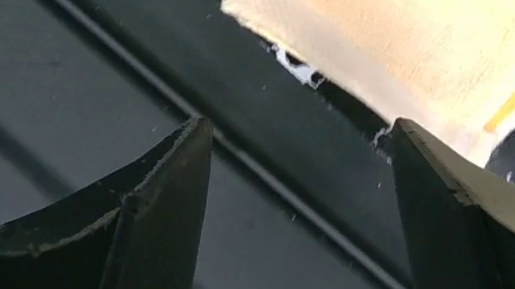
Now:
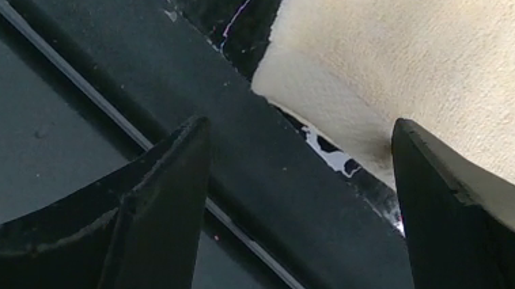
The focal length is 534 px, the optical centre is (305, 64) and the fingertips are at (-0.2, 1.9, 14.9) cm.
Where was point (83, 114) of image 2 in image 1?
[89, 46]
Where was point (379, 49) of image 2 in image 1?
out of view
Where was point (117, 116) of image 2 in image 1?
[117, 47]
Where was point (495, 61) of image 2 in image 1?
out of view
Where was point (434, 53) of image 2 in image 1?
out of view
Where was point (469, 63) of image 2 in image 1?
out of view
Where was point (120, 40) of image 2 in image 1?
out of view
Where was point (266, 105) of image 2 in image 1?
[240, 28]
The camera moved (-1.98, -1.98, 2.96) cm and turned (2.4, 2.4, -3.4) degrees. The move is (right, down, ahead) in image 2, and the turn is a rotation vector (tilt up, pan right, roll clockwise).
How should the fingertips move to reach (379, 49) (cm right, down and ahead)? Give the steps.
Match in image 1: out of view, so can't triangulate
Estimated depth ≈ 16.2 cm
Right of the camera = (x - centre x) × depth / focal length = (379 - 305) × 16.2 / 534 = 2.2 cm
Down from the camera = (y - centre y) × depth / focal length = (49 - 64) × 16.2 / 534 = -0.5 cm
From the fingertips = (right, down, depth) - fingertips = (2.2, -0.5, 16.2) - (-0.2, 1.9, 14.9) = (2.4, -2.4, 1.3) cm
Would closing now pinch that exact spot? no
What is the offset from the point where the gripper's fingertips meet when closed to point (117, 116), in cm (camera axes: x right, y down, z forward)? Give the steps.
Match in image 1: (117, 47)
Lens distortion: small
Without the rotation = (117, 47) rotated by (-2.4, -2.4, 3.4) degrees = (92, 57)
Disparity in y = 57 - 116 = -59 px
Pixels from centre = 57 - 64 = -7 px
Depth = (focal length × move down - pixels from centre × move ahead) / disparity = (534 × (-1.98) - (-7) × 2.96) / (-59) = (-1057.32 - (-20.72)) / (-59) = -1036.6 / (-59) = 17.6 cm
Right of the camera = (x - centre x) × depth / focal length = (117 - 305) × 17.6 / 534 = -6.2 cm
Down from the camera = (y - centre y) × depth / focal length = (116 - 64) × 17.6 / 534 = 1.7 cm
From the fingertips = (right, down, depth) - fingertips = (-6.2, 1.7, 17.6) - (-0.2, 1.9, 14.9) = (-6.0, -0.2, 2.7) cm
Would closing now pinch that exact spot? no
